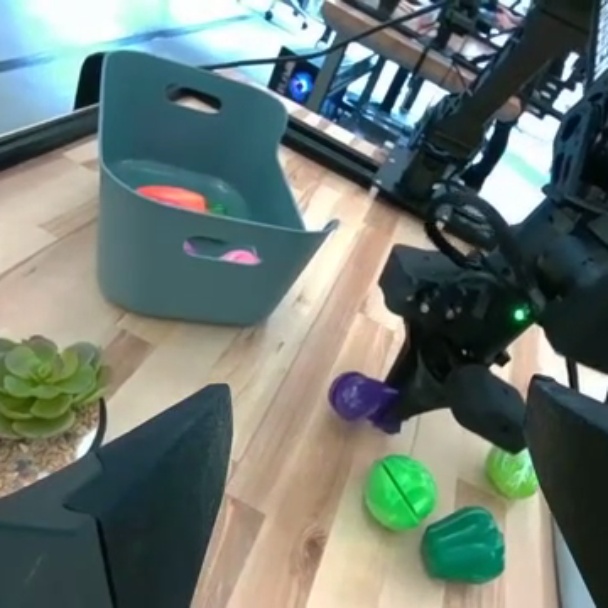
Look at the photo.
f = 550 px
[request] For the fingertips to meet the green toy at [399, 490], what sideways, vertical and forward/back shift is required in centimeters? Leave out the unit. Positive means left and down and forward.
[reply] -3.9, +18.4, +20.7
